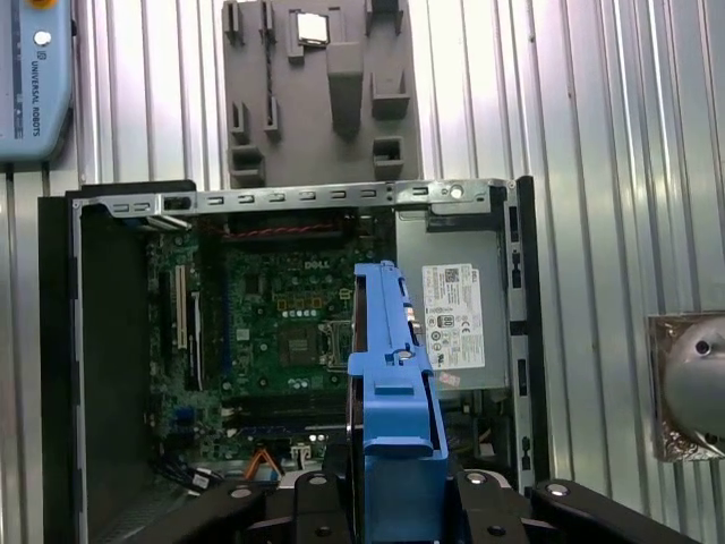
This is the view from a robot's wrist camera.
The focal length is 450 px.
**Measure point [287, 204] to the disk located at [394, 398], straight line. Answer in a sentence.**
I get 22.5 cm.

**Measure point [581, 470] to point [369, 167], straight line. Answer in a sentence.**
I get 40.8 cm.

**Measure point [35, 424] to point [281, 389], straight line. Answer in a sentence.**
I get 27.6 cm.

**Measure point [662, 193] to point [602, 120], straight line. Answer in a sentence.**
I get 10.7 cm.

**From this vantage point, how far off is the disk located at [394, 398]? Tell me briefly.**
12.3 cm, roughly.

**What's the distance from my viewpoint to point [369, 167]? Tell me briefly.**
49.5 cm, roughly.

**distance from camera to point [602, 120]? Tell me briefly.**
Roughly 50.9 cm from the viewpoint.

